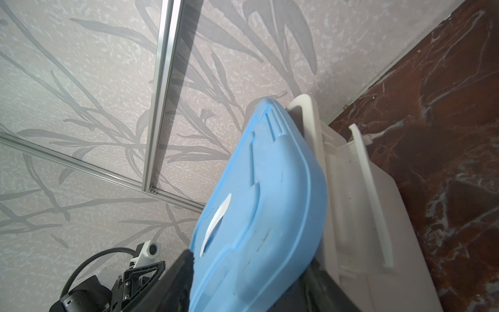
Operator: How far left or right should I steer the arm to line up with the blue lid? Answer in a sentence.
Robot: The left/right displacement of the blue lid relative to the tool tip is 1.2 centimetres right.
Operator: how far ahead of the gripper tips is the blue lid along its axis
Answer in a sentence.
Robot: The approach-axis offset between the TCP and the blue lid is 1.5 centimetres.
